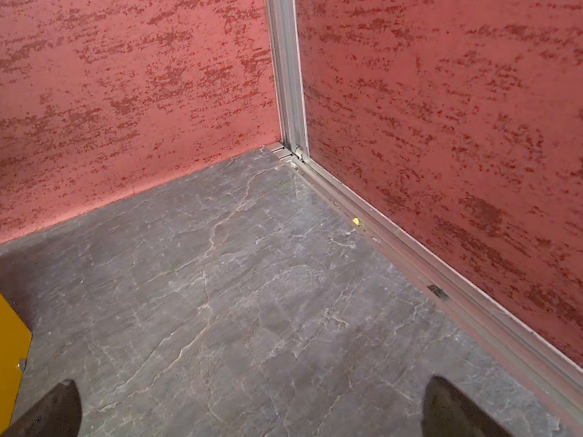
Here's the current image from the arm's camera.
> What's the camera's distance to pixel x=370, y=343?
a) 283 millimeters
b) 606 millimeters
a)
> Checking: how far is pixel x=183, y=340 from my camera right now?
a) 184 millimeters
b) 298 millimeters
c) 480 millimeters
b)
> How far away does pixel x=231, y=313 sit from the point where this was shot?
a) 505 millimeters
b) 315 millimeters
b)
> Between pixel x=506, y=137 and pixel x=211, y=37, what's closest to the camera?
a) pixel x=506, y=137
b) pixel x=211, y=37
a)
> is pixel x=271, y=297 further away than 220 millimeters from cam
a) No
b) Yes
b)
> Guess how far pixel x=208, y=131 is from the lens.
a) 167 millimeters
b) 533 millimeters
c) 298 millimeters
b)
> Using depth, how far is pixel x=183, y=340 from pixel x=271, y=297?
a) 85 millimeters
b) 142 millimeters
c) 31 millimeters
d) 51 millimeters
a)
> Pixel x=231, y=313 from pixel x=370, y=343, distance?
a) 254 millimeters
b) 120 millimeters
b)
